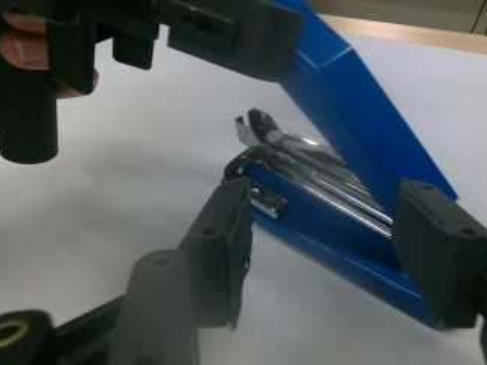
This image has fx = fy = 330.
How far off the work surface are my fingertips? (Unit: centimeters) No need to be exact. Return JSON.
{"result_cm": 5}
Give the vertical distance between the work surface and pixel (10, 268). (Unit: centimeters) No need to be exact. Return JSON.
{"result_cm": 0}
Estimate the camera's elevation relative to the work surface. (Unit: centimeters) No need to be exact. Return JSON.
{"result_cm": 13}
